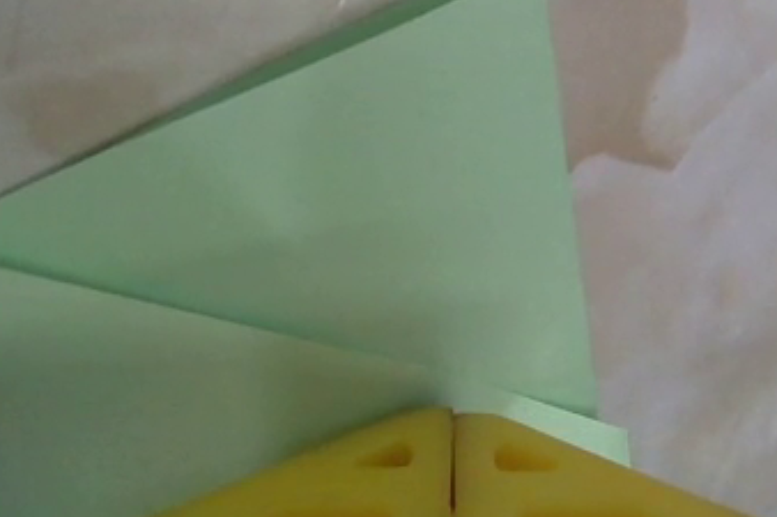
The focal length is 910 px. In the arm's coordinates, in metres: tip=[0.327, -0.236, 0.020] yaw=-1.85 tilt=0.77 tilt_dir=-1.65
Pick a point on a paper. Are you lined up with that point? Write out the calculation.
Paper: at (366, 198)
Spot straight below the gripper: (423, 435)
Gap right in the picture: about -0.008 m
Gap up in the picture: about 0.030 m
Picture right, in the arm's axes = (cos(yaw), sin(yaw)) = (cos(-1.85), sin(-1.85)) = (-0.276, -0.961)
Picture up, in the arm's axes = (-sin(yaw), cos(yaw)) = (0.961, -0.276)
Move = gap right * picture right + gap up * picture up = -0.008 * (-0.276, -0.961) + 0.030 * (0.961, -0.276) = (0.031, -0.001) m
Goal = tip + move = (0.327, -0.236) + (0.031, -0.001) = (0.358, -0.237) m
Length of the move = sqrt(0.031^2 + (-0.001)^2) = 0.031 m
Lined up (within 0.02 m)? 0.031 >= 0.02, so no
